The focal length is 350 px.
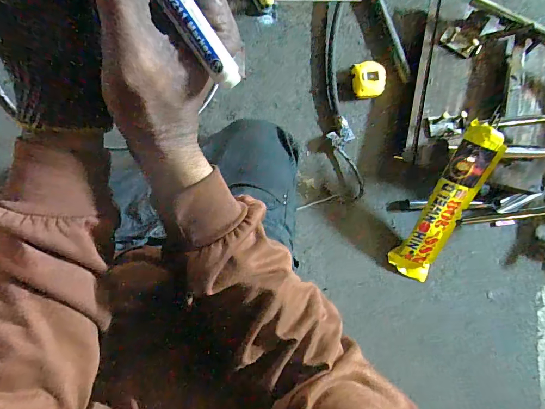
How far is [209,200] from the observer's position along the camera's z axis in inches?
9.30

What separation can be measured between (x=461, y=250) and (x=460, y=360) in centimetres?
24.4

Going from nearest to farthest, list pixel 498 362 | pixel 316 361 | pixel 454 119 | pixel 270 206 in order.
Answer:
pixel 316 361
pixel 270 206
pixel 454 119
pixel 498 362

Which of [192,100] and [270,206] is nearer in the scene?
[192,100]

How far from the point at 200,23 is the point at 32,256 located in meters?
0.167

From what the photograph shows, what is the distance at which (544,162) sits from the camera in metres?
0.706

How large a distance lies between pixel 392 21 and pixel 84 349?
0.807 m

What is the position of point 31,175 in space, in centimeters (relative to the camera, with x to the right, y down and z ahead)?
(-14.7, -1.7, 21.6)

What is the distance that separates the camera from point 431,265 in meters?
0.742

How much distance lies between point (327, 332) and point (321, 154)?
0.502 m

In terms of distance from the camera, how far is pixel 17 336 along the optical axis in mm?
215

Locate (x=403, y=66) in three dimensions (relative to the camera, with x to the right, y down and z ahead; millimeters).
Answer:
(274, -288, 740)

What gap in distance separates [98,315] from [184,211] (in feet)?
0.327

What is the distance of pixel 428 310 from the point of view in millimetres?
769

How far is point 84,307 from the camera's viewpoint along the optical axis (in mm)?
240

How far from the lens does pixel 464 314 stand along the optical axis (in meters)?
0.780

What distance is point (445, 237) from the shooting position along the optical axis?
0.690 meters

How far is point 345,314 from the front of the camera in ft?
2.398

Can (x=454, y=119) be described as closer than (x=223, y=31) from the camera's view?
No

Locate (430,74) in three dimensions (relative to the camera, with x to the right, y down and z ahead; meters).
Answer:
(0.324, -0.266, 0.727)

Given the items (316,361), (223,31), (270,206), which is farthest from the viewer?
(270,206)

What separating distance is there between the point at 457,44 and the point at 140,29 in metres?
0.745

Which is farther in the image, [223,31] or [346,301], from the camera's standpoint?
[346,301]
